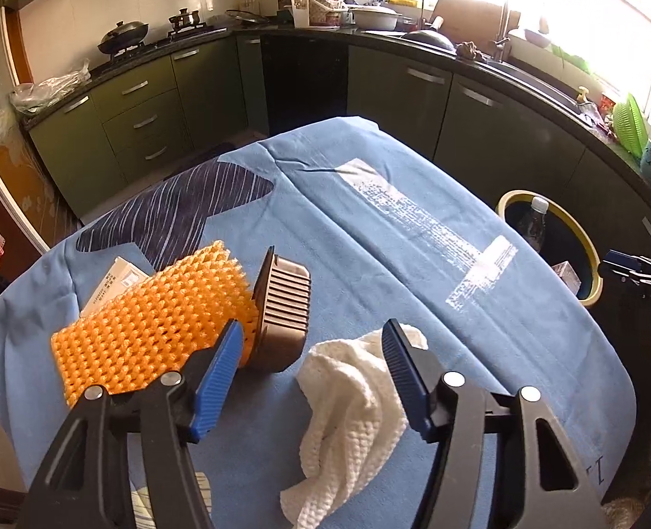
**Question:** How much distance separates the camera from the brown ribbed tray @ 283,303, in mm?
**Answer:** roughly 144 millimetres

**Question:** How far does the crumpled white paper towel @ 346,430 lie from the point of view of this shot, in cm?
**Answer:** roughly 12.2 centimetres

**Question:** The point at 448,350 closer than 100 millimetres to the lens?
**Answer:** nope

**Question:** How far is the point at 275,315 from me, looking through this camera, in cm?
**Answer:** roughly 13.8 centimetres

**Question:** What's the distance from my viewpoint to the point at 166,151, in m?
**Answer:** roughly 1.373 metres

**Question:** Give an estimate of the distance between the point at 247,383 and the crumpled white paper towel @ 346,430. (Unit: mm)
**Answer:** roughly 81 millimetres

